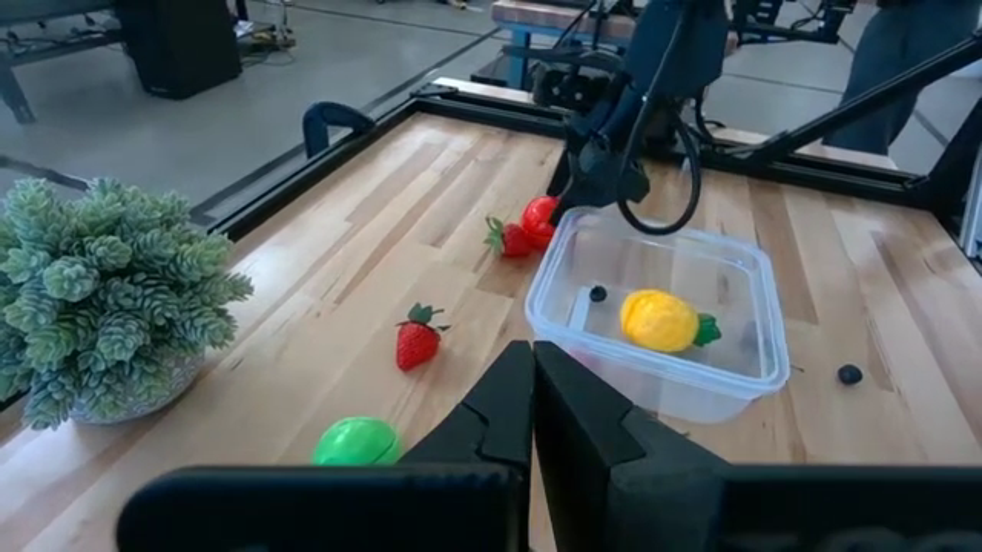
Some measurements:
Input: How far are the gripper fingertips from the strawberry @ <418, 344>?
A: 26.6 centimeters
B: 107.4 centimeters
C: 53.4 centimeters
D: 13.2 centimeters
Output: A
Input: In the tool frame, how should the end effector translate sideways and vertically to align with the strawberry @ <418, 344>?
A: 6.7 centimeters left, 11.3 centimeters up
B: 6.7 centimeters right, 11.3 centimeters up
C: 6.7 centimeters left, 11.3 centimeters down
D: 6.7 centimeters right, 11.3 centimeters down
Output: C
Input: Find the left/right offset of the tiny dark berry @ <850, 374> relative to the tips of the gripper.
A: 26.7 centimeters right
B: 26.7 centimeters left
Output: A
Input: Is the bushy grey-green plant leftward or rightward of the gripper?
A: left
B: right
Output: A
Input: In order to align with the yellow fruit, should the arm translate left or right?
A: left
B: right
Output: B
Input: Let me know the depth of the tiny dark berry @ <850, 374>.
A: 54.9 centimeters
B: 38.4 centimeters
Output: B
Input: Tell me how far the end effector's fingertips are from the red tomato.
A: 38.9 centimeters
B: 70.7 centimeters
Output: A
